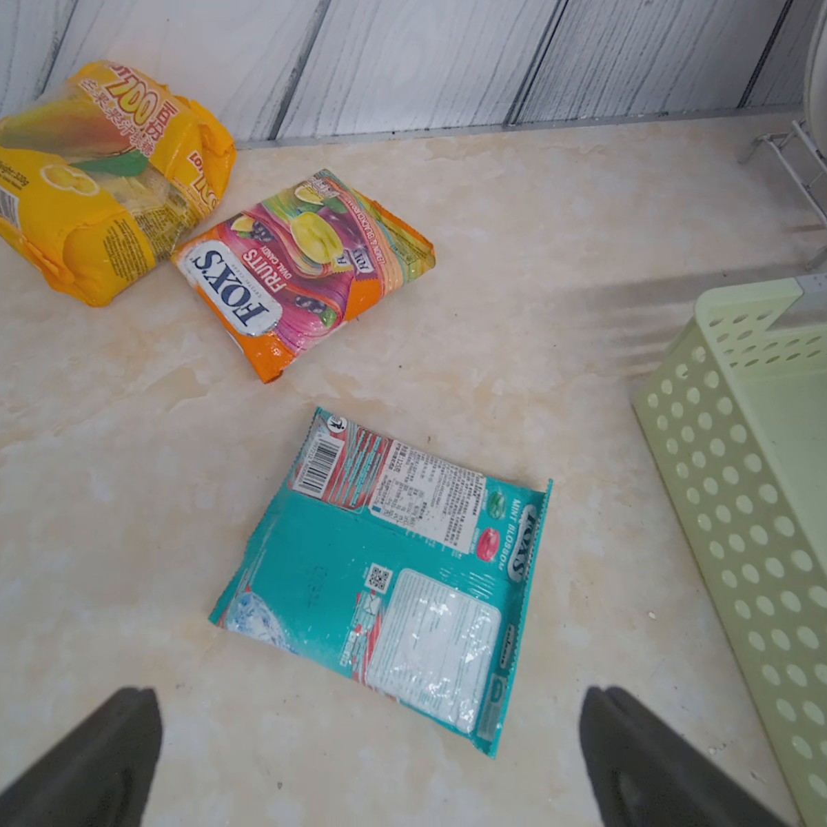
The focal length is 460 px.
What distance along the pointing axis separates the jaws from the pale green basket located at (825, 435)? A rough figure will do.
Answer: About 20 centimeters along the axis.
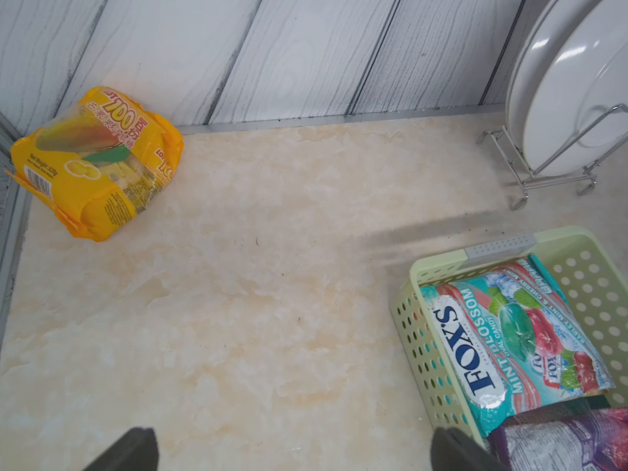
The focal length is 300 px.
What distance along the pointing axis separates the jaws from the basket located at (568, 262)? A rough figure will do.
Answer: About 23 centimeters along the axis.
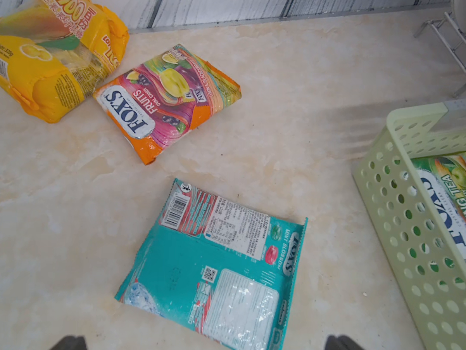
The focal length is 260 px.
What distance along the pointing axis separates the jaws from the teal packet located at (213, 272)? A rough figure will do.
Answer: About 13 centimeters along the axis.
